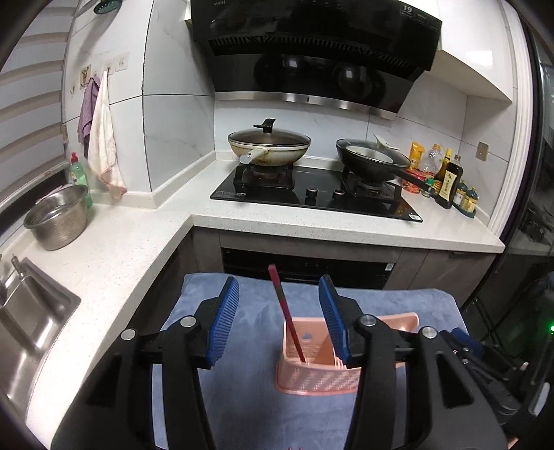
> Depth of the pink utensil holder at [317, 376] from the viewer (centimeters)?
20.5 centimeters
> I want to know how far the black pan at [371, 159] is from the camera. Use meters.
0.669 meters
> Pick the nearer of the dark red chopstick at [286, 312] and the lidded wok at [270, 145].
the dark red chopstick
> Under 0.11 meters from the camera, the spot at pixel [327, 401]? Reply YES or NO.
NO
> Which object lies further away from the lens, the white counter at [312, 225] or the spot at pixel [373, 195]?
the spot at pixel [373, 195]
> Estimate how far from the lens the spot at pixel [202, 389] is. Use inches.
9.8 inches
